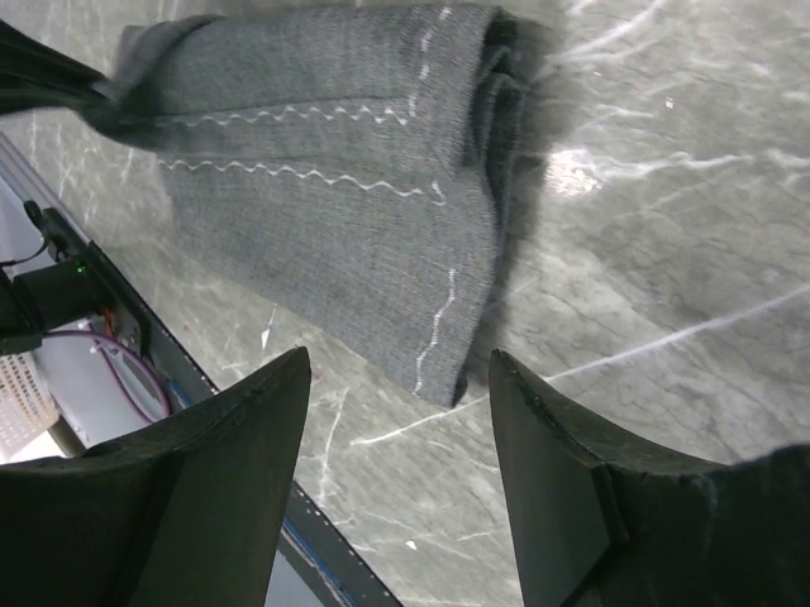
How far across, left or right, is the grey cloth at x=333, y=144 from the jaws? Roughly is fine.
3 cm to the left.

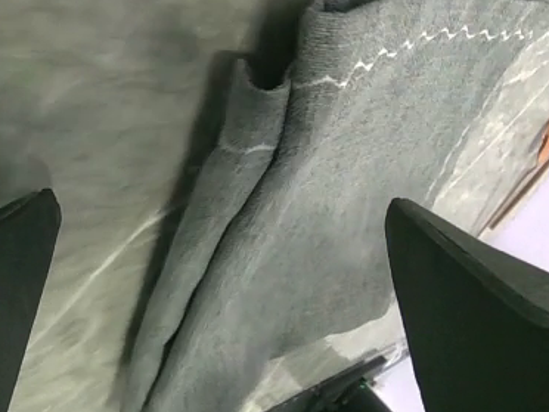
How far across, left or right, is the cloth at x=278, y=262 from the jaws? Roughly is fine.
2 cm to the right.

